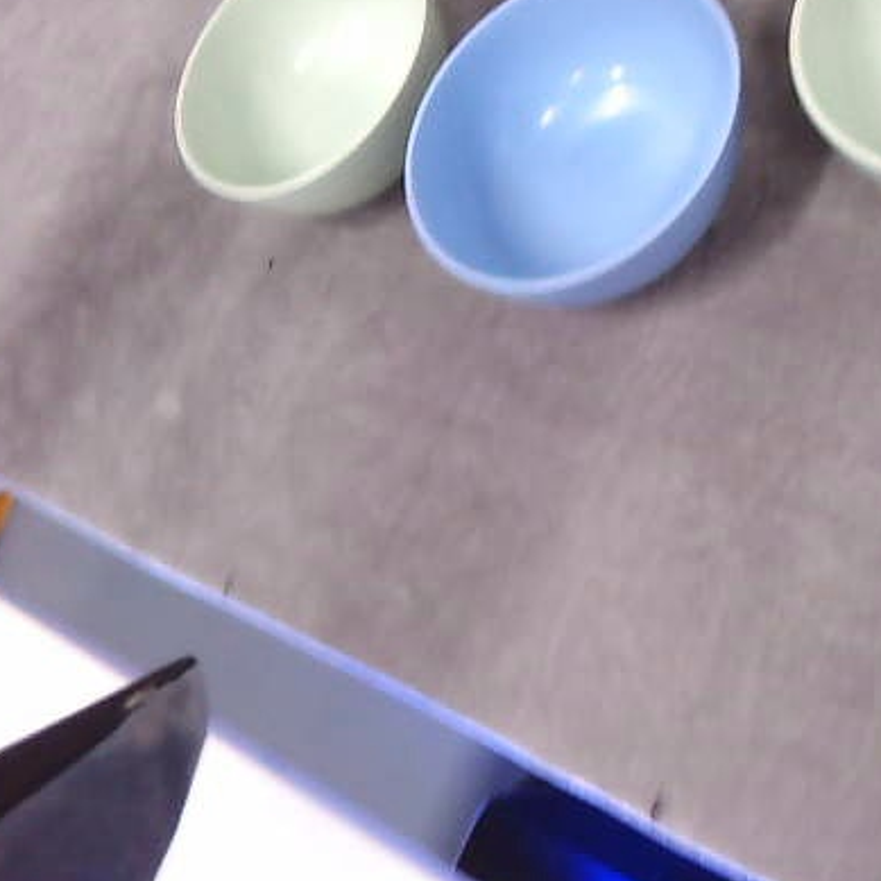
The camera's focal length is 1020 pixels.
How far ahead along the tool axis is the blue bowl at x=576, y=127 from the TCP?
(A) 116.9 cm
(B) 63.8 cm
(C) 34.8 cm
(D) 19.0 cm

C

